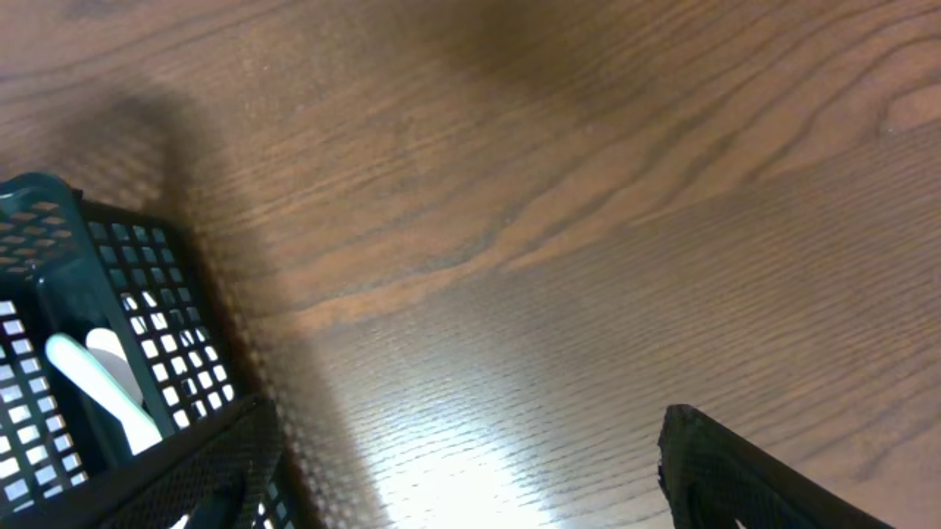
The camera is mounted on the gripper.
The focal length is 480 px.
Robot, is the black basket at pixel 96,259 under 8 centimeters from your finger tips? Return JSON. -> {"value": false}
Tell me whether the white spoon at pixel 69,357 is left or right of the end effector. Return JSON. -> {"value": "left"}
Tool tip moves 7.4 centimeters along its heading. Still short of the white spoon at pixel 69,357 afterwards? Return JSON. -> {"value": true}
